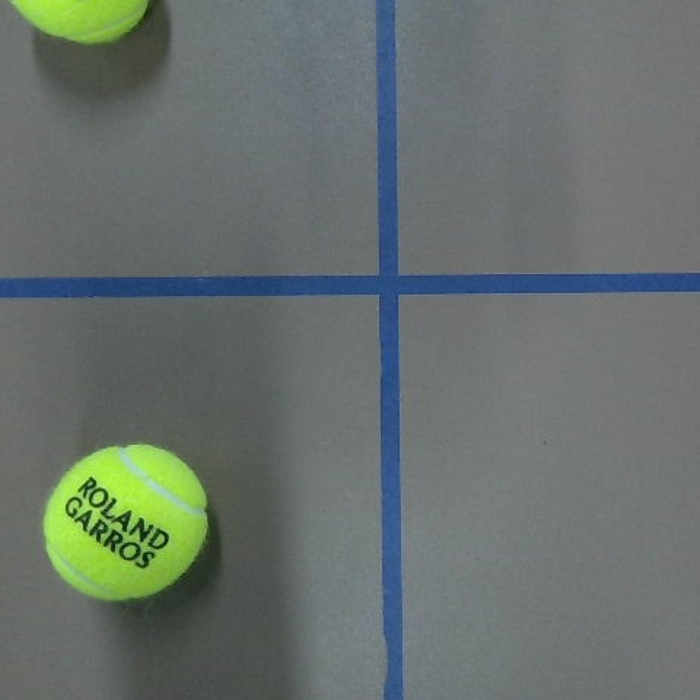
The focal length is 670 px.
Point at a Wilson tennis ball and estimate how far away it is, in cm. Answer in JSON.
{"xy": [126, 524], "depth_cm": 28.3}
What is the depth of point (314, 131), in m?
0.352
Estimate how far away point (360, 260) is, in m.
0.353
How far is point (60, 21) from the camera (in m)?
0.302
